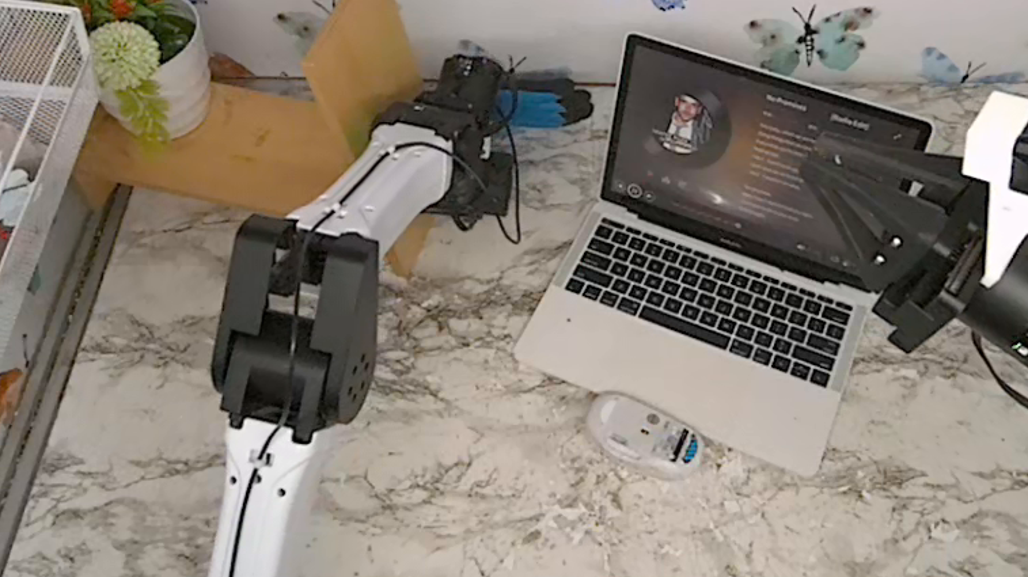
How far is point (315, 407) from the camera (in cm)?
65.6
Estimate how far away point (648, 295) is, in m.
1.036
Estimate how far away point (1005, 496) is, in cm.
91.2
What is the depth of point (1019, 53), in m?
1.221
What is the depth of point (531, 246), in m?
1.084
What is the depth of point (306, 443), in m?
0.659
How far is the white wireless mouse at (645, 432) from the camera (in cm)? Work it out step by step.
Opposite edges: (589, 410), (701, 454)
Physical size ≈ 10.8 cm
Apparent size = sqrt((701 - 589)^2 + (454 - 410)^2) = 120 px
Focal length ≈ 1020 px
Depth = focal length * physical size / apparent size = 1020 * 10.8 / 120 = 91.8 cm
